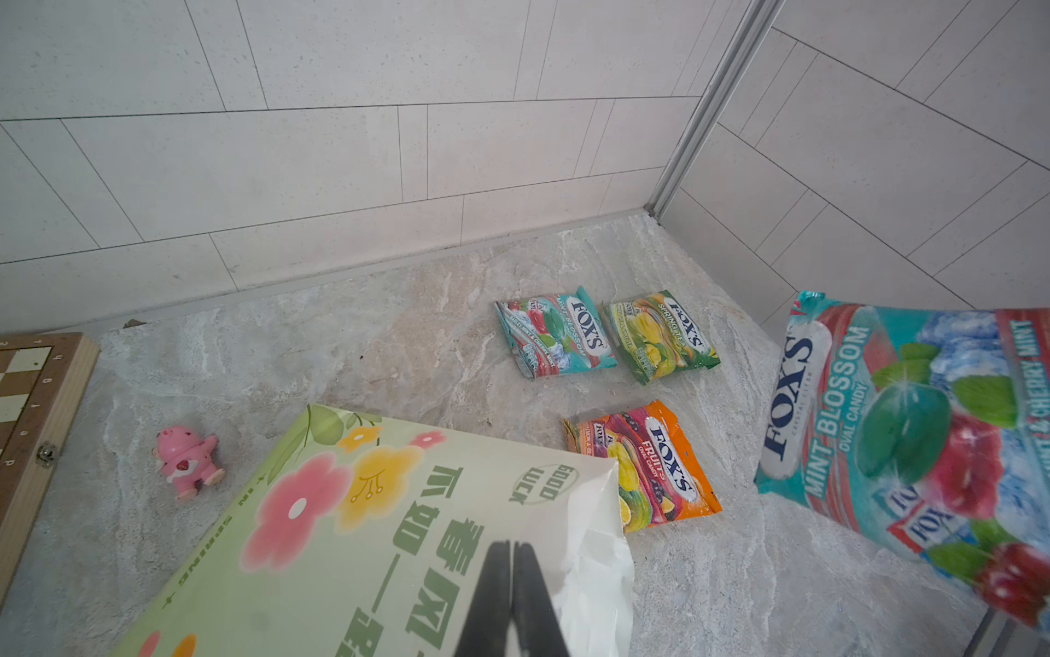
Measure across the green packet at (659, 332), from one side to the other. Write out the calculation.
Physical size ≈ 12.4 cm
Edges: (650, 295), (670, 373)
Size in the image = sqrt((670 - 650)^2 + (373 - 295)^2) = 81 px
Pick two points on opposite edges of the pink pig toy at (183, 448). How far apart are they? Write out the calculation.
Physical size ≈ 6.1 cm
Edges: (170, 427), (207, 485)
Size in the image = sqrt((207 - 170)^2 + (485 - 427)^2) = 69 px
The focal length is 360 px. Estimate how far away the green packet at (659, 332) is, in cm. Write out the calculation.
Distance from the camera = focal length * physical size / size in the image = 360 * 12.4 / 81 = 55.1 cm
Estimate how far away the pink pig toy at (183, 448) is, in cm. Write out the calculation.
Distance from the camera = focal length * physical size / size in the image = 360 * 6.1 / 69 = 31.8 cm
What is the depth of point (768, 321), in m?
0.691
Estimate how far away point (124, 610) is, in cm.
29.3
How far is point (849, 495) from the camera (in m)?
0.196
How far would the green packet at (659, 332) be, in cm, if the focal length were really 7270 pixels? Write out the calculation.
Distance from the camera = focal length * physical size / size in the image = 7270 * 12.4 / 81 = 1112.9 cm
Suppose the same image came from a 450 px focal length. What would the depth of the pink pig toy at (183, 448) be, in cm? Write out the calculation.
Distance from the camera = focal length * physical size / size in the image = 450 * 6.1 / 69 = 39.8 cm
